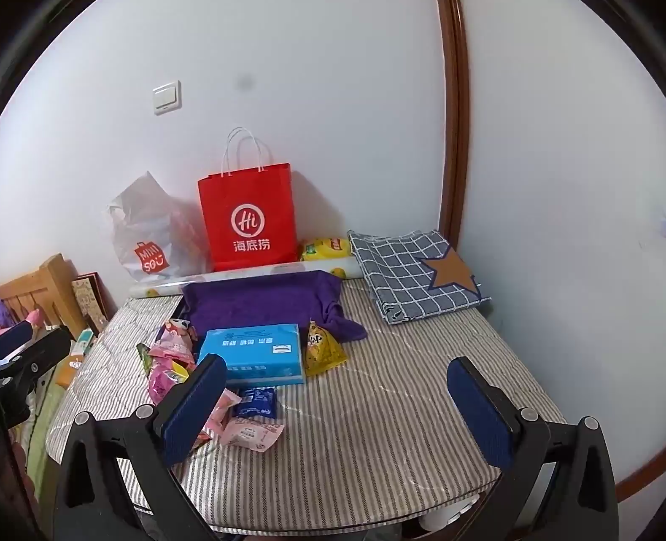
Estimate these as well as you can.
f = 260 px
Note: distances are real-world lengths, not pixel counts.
> need distance the spot at column 482, row 464 to the spot at column 142, row 393
0.517m
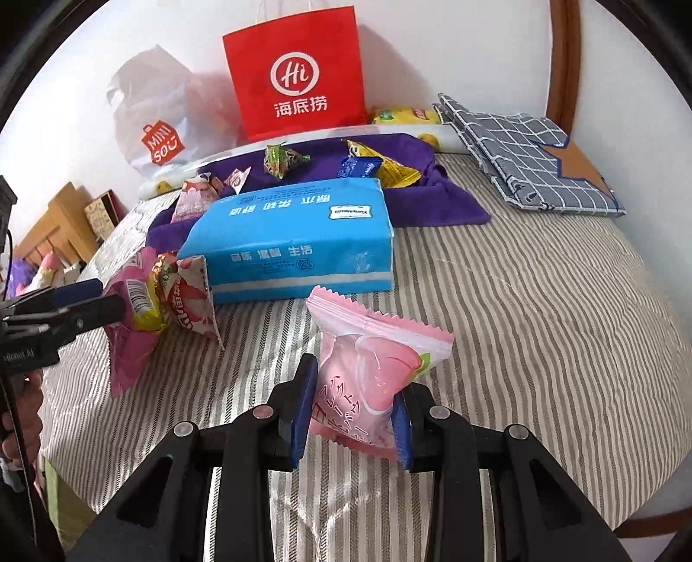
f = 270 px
> need distance the spot at column 483, row 419 to the spot at column 155, row 183
0.612m
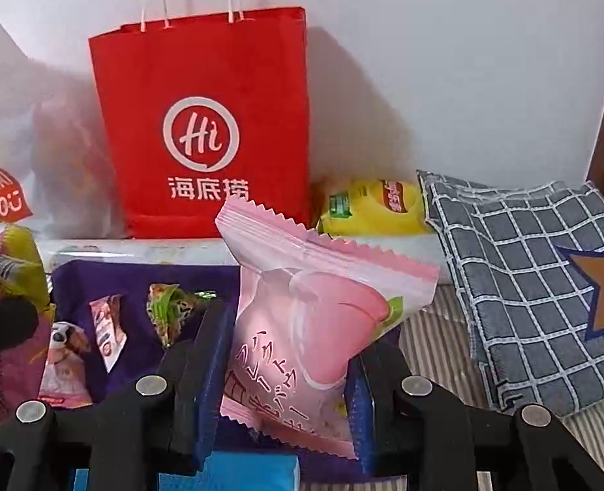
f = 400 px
> need distance the spot at column 233, row 467 to the spot at column 372, row 443
0.182m
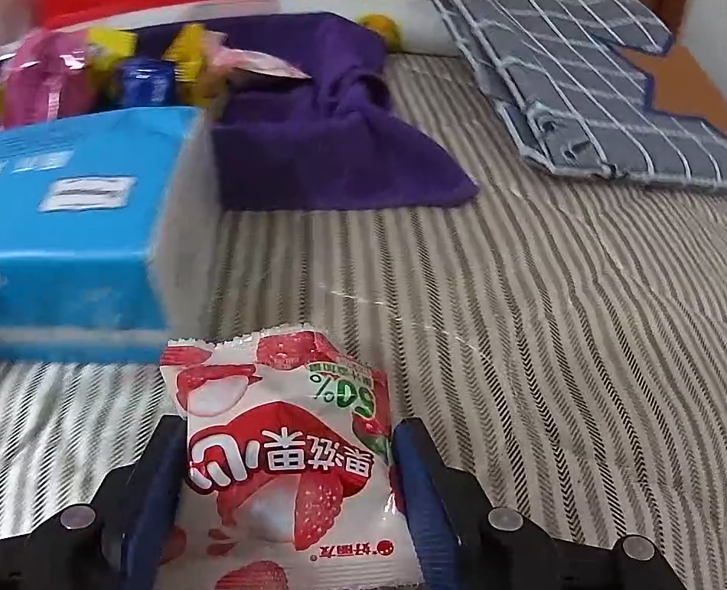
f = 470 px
> need distance the spot at column 333, row 42 to the spot at column 258, row 96
0.073m
